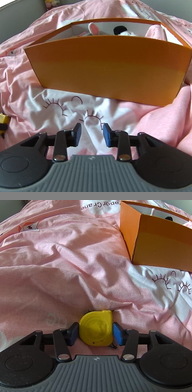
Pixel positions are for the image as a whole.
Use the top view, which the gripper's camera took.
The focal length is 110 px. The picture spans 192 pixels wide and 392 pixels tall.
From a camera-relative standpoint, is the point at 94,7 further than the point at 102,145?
Yes

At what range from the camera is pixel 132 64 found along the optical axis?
0.146m

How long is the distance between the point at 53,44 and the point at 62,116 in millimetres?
145

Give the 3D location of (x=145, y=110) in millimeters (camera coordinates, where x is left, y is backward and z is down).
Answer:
(-93, -192, 28)

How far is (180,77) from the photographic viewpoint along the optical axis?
0.127 m

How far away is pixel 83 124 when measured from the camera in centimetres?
21.8

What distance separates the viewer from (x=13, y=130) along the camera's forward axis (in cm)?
19.2

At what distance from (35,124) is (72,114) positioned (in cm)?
8.3

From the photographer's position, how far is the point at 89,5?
0.435 m

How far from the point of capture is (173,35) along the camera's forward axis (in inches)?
6.21

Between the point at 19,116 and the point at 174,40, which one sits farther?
the point at 19,116

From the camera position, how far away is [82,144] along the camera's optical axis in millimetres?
195

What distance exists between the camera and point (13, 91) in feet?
0.763

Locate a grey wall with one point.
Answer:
[6,22]

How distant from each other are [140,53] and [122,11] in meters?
0.440

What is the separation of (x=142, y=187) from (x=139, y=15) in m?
0.575

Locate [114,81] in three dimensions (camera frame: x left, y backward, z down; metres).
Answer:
(-0.031, -0.180, -0.024)

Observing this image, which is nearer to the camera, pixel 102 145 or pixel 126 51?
pixel 126 51
